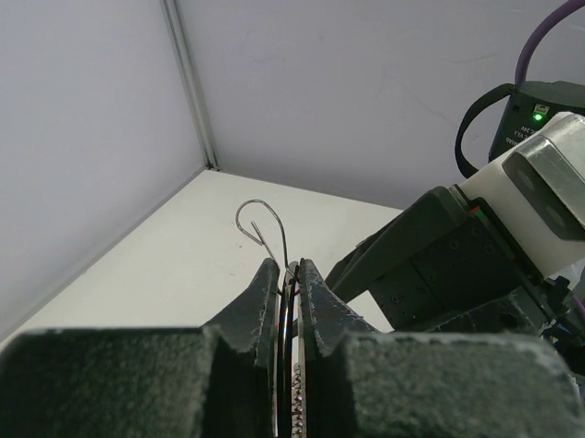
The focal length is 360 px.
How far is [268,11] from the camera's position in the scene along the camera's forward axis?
2.267 feet

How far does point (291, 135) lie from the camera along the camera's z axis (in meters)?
0.848

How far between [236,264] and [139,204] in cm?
31.8

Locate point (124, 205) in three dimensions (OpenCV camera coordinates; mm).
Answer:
(-376, -30, 808)

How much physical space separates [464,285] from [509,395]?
172mm

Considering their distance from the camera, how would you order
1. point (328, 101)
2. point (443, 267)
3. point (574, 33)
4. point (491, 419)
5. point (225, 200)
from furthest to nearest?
point (225, 200) → point (328, 101) → point (574, 33) → point (443, 267) → point (491, 419)

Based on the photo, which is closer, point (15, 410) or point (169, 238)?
point (15, 410)

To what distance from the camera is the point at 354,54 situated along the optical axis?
2.187 feet

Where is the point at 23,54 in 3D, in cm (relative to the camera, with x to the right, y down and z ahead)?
(-42.7, -26.1, 57.3)

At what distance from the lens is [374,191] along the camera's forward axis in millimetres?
835

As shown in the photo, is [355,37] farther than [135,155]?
No

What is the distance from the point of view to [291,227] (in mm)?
762

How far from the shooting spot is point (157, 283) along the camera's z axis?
0.677m

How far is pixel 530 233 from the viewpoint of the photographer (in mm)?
160

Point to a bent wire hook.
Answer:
(260, 222)

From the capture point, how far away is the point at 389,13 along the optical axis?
598mm

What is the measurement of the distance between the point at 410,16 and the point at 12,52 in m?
0.629

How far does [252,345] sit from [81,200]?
0.769 m
